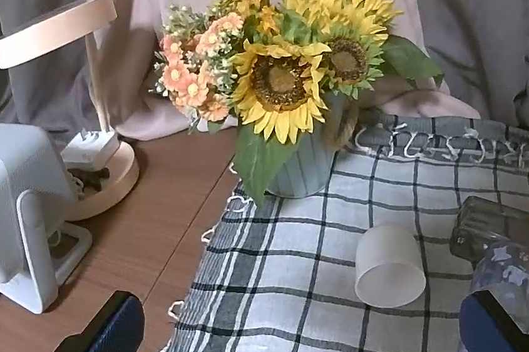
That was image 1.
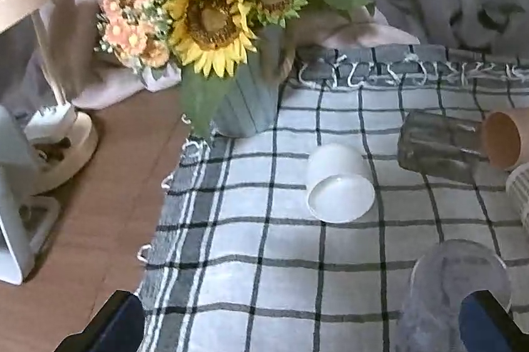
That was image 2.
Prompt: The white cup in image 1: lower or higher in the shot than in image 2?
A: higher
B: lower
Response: B

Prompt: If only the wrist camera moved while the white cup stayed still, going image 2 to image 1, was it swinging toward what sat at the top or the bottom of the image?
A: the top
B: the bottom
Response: A

